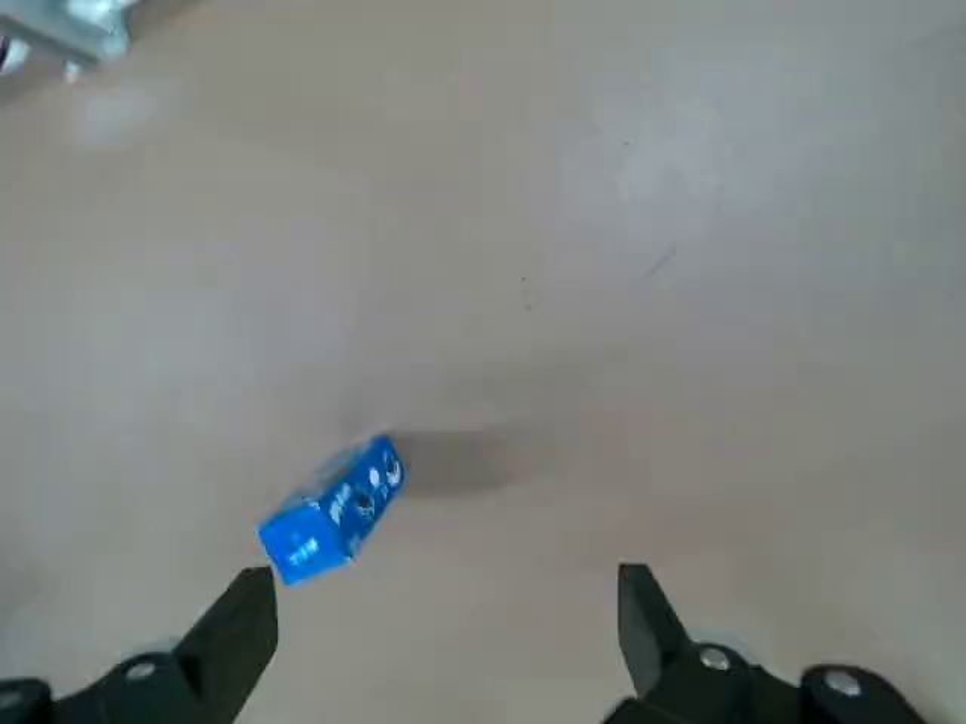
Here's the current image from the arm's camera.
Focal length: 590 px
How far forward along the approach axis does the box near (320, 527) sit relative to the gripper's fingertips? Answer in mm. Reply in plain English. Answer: The box near (320, 527) lies ahead of the gripper tips, along the gripper axis, by 267 mm.
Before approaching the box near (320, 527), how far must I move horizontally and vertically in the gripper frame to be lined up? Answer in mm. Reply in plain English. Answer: Aligning the claw with the box near (320, 527) in the gripper's frame takes 114 mm to the left and 98 mm down.
